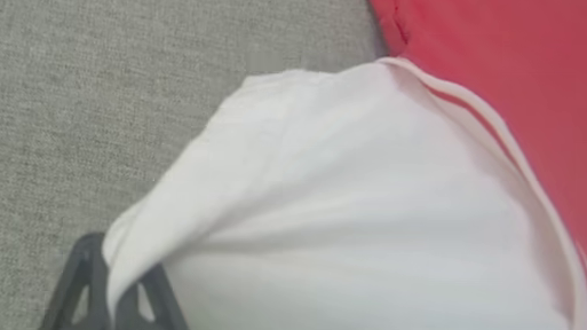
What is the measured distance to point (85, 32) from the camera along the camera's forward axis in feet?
0.654

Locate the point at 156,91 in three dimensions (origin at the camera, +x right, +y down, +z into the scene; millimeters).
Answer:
(-48, -27, 196)

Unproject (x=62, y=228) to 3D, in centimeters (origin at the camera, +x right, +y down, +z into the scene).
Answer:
(-6.6, 1.8, 15.4)

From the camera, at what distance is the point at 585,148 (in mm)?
272

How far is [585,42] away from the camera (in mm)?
332

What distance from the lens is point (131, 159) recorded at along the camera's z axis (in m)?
0.175

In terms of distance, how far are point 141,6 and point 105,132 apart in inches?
2.61

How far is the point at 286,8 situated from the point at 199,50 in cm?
5.2

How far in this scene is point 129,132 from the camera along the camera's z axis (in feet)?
0.595

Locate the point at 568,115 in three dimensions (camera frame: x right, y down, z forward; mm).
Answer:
(115, -21, 283)

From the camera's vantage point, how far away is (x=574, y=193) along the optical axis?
0.247m

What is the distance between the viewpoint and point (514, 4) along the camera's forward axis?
12.83 inches

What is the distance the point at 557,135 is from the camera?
0.884ft

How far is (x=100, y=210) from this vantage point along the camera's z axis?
0.530 feet
